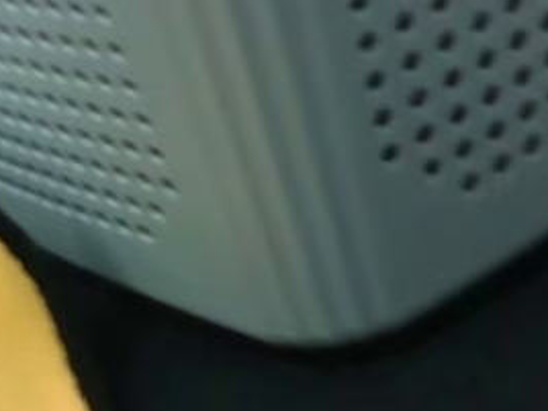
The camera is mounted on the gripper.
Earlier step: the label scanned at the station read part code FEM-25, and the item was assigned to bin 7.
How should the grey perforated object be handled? It should be gripped gently on its smooth areas, so that nothing catches in the holes.
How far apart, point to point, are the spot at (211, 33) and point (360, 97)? 0.039 meters
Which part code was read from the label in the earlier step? FEM-25
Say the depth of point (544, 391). 0.299 meters
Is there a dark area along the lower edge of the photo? Yes, there is.
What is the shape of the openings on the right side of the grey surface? The openings are small and round.
